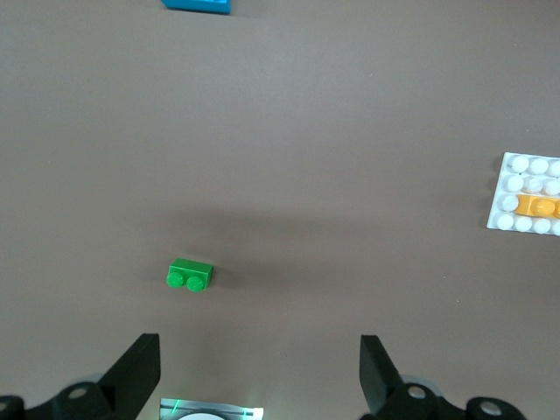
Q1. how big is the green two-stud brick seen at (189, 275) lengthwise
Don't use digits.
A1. seven centimetres

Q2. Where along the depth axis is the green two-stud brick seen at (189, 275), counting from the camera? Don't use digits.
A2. fifty-four centimetres

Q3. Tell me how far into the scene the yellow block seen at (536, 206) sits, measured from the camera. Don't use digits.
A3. fifty-five centimetres

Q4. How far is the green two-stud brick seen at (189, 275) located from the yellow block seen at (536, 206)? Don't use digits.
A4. fifty-seven centimetres

